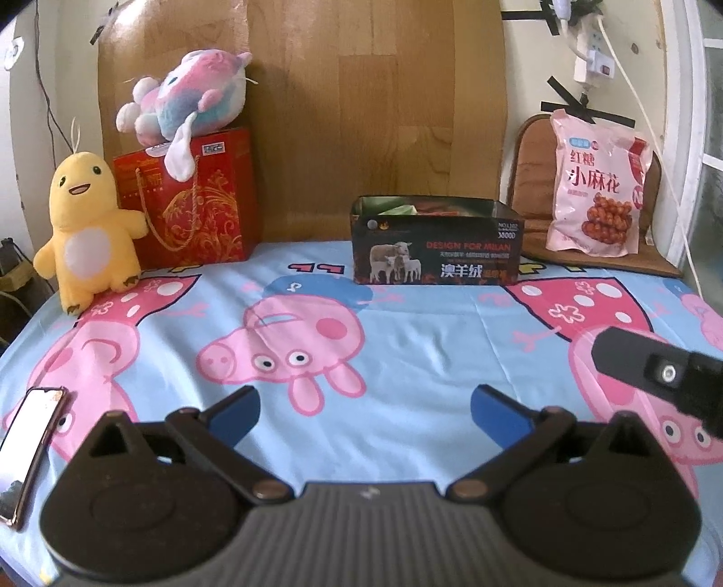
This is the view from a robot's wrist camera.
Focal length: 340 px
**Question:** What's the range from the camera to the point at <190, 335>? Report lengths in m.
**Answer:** 0.31 m

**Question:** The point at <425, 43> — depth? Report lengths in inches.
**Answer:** 15 in

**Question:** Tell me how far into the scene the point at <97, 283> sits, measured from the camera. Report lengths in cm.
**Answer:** 36 cm

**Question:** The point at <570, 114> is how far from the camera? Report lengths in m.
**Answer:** 0.44 m

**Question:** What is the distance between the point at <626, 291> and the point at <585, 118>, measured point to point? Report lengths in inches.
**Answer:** 13 in

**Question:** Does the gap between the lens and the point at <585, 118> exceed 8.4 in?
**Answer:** yes

